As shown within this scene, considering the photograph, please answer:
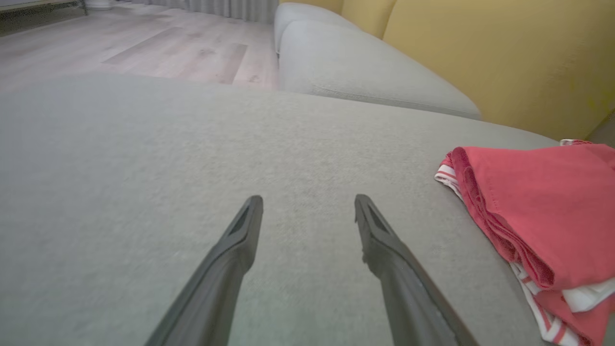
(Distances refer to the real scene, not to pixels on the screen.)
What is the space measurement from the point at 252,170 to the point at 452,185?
0.198 meters

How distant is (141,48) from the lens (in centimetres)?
153.3

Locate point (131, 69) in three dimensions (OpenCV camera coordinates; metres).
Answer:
(-0.964, -0.623, 1.249)

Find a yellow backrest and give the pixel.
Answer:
[504,57]

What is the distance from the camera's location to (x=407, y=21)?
3.902 ft

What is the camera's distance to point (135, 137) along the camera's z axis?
21.9 centimetres

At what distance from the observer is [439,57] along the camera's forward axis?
92.6 cm

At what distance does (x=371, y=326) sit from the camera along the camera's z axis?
0.454 feet

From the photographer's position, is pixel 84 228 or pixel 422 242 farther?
pixel 422 242

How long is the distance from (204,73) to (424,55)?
119.2cm

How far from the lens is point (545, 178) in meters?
0.212

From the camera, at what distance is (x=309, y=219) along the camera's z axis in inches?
7.11

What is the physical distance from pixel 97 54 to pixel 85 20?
38.71 inches

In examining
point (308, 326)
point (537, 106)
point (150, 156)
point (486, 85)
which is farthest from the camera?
point (486, 85)

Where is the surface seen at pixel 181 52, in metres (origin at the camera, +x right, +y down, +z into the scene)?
(-0.874, -0.911, 1.600)

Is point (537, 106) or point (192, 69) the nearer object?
point (537, 106)

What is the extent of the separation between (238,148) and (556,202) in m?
0.296

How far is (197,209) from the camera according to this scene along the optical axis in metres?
0.170
